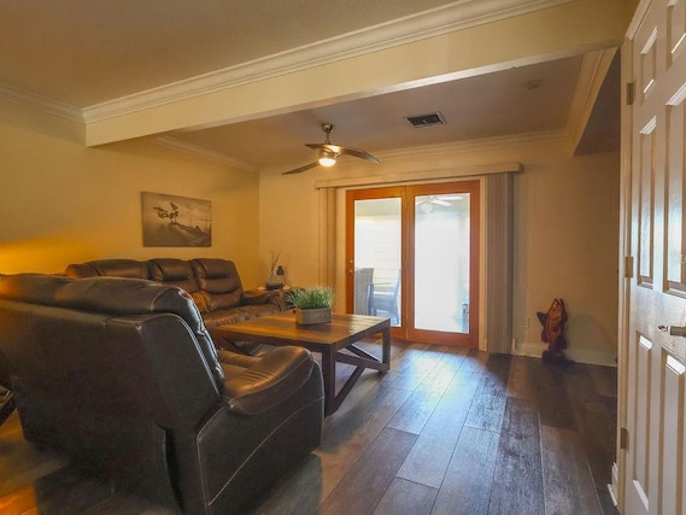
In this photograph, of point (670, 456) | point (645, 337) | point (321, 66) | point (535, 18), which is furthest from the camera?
point (321, 66)

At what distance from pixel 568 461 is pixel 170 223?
4.41m

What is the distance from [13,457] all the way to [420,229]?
397cm

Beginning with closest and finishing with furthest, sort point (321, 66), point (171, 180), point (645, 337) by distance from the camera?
point (645, 337) < point (321, 66) < point (171, 180)

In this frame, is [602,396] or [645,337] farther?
[602,396]

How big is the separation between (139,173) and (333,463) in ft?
12.2

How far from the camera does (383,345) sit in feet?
11.1

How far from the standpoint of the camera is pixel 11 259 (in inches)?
126

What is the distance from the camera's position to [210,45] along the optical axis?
91.9 inches

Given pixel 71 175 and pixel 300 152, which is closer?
pixel 71 175

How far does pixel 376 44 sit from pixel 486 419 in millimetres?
2507

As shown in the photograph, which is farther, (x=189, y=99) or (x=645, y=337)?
(x=189, y=99)

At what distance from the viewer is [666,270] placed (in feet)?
3.59

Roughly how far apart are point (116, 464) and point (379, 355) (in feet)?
8.90

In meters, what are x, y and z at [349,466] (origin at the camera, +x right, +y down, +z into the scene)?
(0.03, 1.10, 1.89)

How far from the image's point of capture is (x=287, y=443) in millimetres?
1762

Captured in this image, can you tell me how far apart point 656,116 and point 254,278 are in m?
5.14

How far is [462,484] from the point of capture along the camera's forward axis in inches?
68.1

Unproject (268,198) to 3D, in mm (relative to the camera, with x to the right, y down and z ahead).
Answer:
(-1147, -913, 5593)

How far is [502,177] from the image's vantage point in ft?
12.8

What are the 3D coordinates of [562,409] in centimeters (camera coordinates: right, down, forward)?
(158, 109, 252)

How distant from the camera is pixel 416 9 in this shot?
6.27 ft

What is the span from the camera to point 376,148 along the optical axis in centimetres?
445
